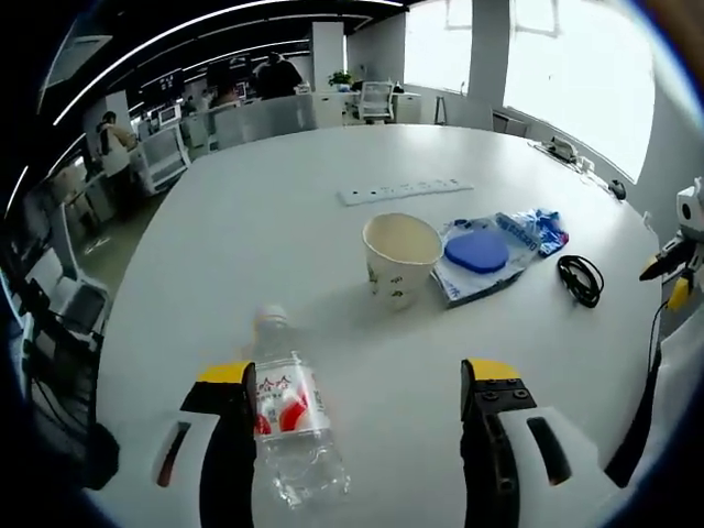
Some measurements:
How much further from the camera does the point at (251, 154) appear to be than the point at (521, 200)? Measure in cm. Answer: ~19.5 centimetres
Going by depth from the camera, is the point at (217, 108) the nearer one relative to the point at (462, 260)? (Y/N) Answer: N
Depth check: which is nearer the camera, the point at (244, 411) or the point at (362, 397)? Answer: the point at (244, 411)
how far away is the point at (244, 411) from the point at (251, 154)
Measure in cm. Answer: ~74.4 centimetres
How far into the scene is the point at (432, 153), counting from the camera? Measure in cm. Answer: ~59.7 centimetres
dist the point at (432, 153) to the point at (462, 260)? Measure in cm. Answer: ~45.6 centimetres
